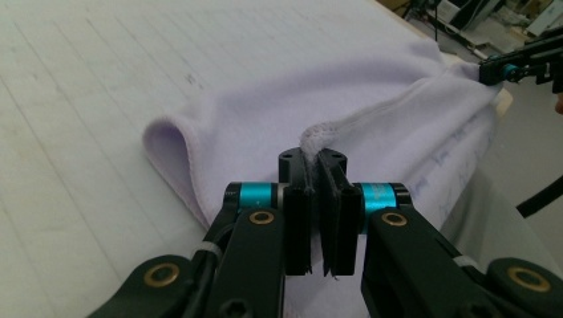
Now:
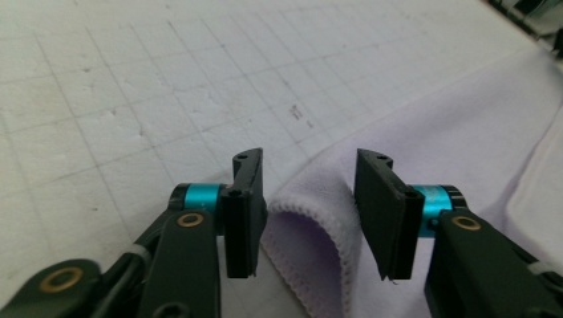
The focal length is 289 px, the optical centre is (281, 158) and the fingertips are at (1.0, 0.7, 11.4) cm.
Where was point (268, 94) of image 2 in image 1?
[168, 67]
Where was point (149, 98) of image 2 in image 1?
[66, 68]
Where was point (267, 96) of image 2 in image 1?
[167, 68]
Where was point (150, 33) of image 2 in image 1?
[71, 27]
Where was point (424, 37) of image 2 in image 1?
[318, 32]
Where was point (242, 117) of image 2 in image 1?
[143, 81]
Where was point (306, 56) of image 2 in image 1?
[205, 43]
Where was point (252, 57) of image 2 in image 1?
[158, 43]
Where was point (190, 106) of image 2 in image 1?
[100, 73]
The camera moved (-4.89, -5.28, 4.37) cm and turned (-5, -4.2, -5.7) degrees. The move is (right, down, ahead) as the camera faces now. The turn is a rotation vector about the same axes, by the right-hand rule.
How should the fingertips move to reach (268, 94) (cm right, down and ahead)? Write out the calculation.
In image 1: (168, 67)
Lens distortion: small
Corrected for the turn = (168, 67) rotated by (5, 4.2, 5.7) degrees = (199, 31)
Disparity in x = 199 - 268 = -69 px
Pixels from centre = 199 - 281 = -82 px
Depth = (focal length * move right - pixels from centre * move ahead) / disparity = (289 * (-4.89) - (-82) * 4.37) / (-69) = (-1413.21 - (-358.34)) / (-69) = -1054.87 / (-69) = 15.3 cm
Right of the camera = (x - centre x) * depth / focal length = (268 - 281) * 15.3 / 289 = -0.7 cm
Down from the camera = (y - centre y) * depth / focal length = (94 - 158) * 15.3 / 289 = -3.4 cm
Offset = (right, down, depth) - fingertips = (-0.7, -3.4, 15.3) - (1.0, 0.7, 11.4) = (-1.7, -4.1, 3.9) cm
Between the fingers? no
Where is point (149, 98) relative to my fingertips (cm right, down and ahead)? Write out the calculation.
In image 1: (66, 68)
Lens distortion: small
Corrected for the turn = (66, 68) rotated by (5, 4.2, 5.7) degrees = (102, 25)
Disparity in y = 25 - 98 = -73 px
Pixels from centre = 25 - 158 = -133 px
Depth = (focal length * move down - pixels from centre * move ahead) / disparity = (289 * (-5.28) - (-133) * 4.37) / (-73) = (-1525.92 - (-581.21)) / (-73) = -944.71 / (-73) = 12.9 cm
Right of the camera = (x - centre x) * depth / focal length = (149 - 281) * 12.9 / 289 = -5.9 cm
Down from the camera = (y - centre y) * depth / focal length = (98 - 158) * 12.9 / 289 = -2.7 cm
Offset = (right, down, depth) - fingertips = (-5.9, -2.7, 12.9) - (1.0, 0.7, 11.4) = (-6.9, -3.4, 1.5) cm
Between the fingers? no
